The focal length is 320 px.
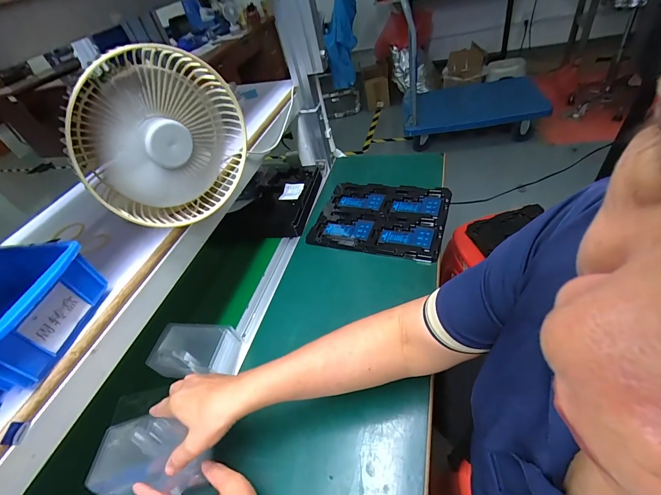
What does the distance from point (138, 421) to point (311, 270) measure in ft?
1.219

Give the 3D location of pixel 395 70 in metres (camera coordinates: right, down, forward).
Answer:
(0.411, -1.124, 2.026)

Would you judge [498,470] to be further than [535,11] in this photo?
No

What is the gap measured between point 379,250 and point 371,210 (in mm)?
118

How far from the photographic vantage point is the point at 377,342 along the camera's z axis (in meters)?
0.385

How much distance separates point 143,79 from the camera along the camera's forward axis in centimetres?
36.0

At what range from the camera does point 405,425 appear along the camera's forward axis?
41.4cm

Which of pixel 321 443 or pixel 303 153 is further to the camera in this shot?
pixel 303 153

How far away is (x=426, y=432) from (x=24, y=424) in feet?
1.376

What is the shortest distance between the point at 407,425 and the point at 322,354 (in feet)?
0.512

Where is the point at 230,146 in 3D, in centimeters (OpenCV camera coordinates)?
(-14.4, -14.5, 45.8)

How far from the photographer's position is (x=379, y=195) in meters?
0.737

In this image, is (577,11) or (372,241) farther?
(577,11)

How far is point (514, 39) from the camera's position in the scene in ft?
6.435

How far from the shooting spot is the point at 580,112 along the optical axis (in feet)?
5.574

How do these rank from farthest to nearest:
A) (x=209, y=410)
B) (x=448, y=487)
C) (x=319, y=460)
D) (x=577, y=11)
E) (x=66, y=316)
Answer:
(x=577, y=11)
(x=448, y=487)
(x=319, y=460)
(x=209, y=410)
(x=66, y=316)

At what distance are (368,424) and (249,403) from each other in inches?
6.61

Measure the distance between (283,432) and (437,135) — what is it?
1.816 m

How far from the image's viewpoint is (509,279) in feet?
0.888

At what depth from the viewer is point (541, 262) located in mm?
244

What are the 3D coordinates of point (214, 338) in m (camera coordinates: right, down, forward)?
(-0.190, 0.149, 0.521)

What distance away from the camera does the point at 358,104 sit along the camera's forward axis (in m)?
2.392

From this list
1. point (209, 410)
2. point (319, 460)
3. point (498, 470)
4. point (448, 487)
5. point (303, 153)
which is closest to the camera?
point (498, 470)
